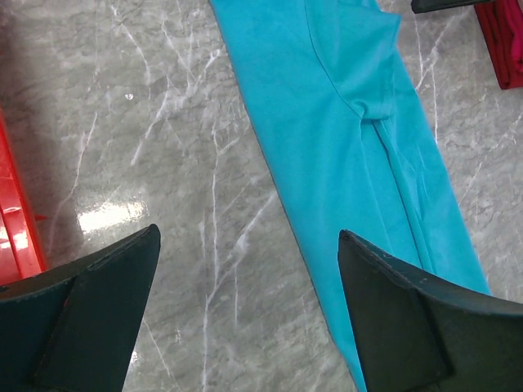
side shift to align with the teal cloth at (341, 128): right: 94 millimetres
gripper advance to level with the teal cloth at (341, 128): 206 millimetres
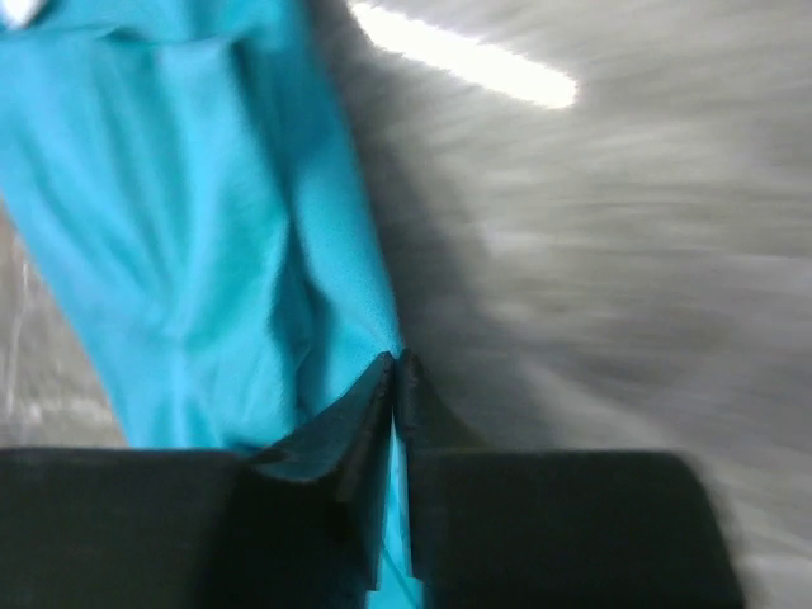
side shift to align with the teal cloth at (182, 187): left: 87 millimetres
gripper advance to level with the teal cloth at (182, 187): 76 millimetres
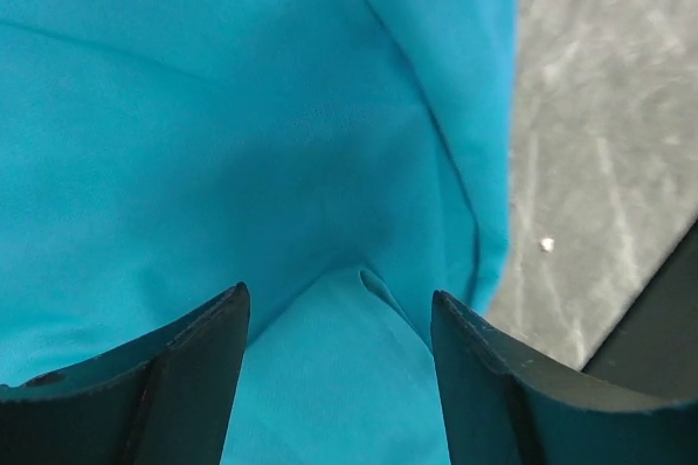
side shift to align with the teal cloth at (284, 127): left: 21 millimetres
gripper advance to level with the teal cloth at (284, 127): 54 millimetres
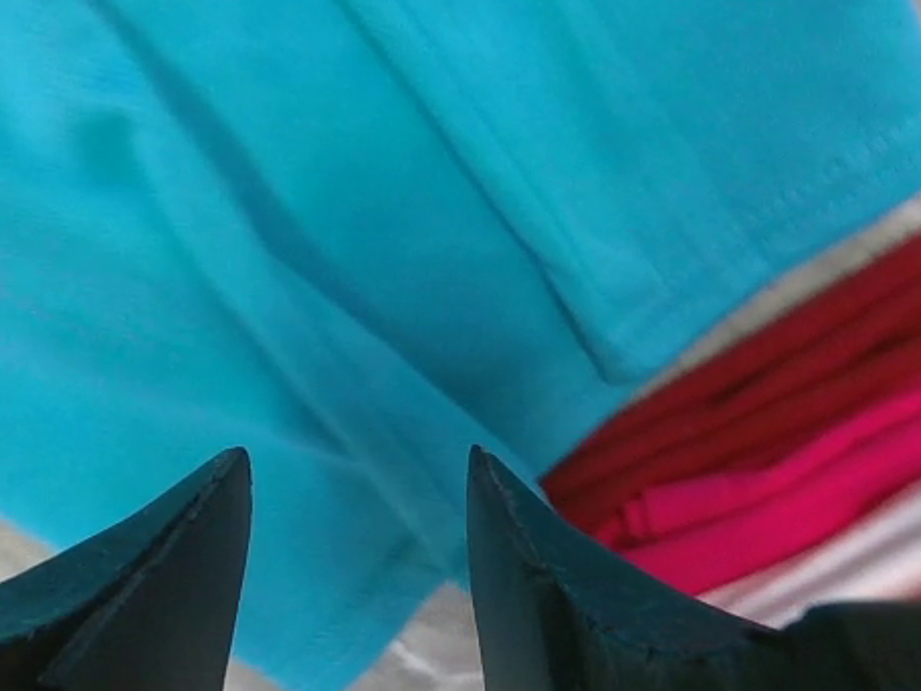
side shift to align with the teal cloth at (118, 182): left: 48 millimetres
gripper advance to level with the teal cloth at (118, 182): 49 millimetres
